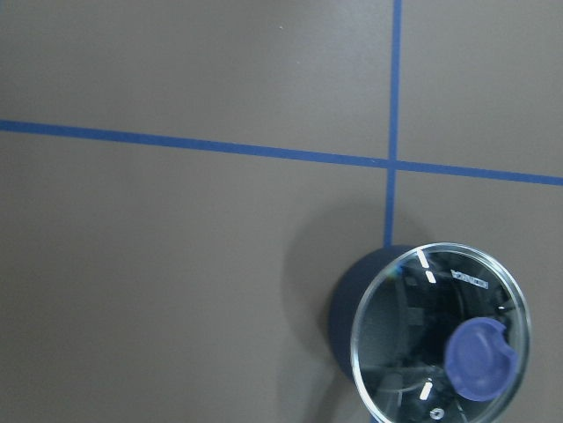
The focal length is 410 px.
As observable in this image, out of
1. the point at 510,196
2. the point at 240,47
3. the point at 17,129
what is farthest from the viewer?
the point at 510,196

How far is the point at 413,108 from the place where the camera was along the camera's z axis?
17.70 inches

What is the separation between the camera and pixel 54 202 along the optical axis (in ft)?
1.218

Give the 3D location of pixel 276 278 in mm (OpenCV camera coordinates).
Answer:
(-5, 66, 412)

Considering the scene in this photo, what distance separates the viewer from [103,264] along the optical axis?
0.378 m

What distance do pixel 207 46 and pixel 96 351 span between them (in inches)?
12.15

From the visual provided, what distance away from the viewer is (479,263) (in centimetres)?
37.3

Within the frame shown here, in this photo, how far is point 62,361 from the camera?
0.368 m

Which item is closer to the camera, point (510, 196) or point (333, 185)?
point (333, 185)

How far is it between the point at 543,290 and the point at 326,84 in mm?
347

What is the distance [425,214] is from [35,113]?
40.1 centimetres

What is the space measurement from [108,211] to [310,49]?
0.850 ft

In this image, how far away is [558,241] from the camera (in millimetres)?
484

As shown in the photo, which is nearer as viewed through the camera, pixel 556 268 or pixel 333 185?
pixel 333 185

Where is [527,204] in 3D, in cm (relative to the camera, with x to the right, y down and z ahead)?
(28.7, -1.0, 47.6)

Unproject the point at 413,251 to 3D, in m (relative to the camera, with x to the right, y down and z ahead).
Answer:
(0.114, 0.033, 0.353)

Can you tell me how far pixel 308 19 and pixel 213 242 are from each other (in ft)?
0.825

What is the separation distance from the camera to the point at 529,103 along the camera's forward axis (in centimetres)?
48.0

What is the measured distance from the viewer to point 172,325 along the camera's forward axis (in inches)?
15.33

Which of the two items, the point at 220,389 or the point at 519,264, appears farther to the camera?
the point at 519,264

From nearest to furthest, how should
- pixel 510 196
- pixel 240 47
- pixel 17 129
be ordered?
pixel 17 129 < pixel 240 47 < pixel 510 196

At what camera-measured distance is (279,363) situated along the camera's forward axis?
0.409 m

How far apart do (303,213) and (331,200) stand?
34 millimetres
